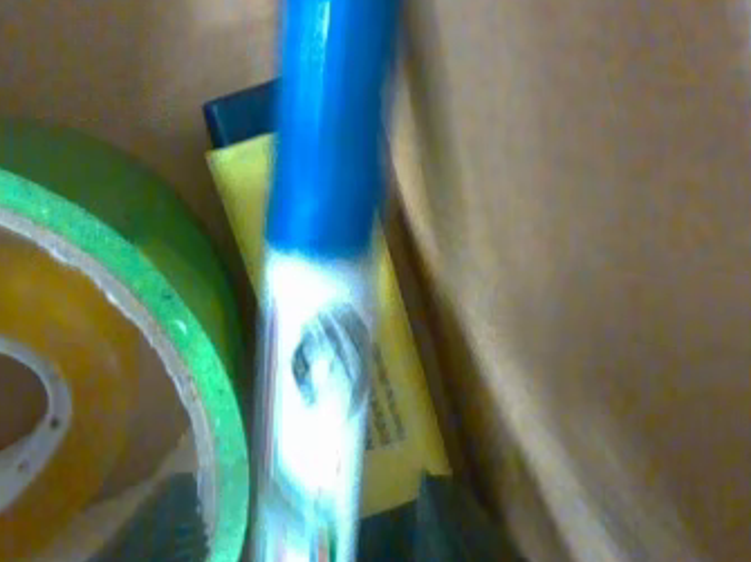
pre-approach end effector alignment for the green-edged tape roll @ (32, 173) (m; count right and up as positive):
-0.035, +0.041
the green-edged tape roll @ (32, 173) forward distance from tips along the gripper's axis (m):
0.015
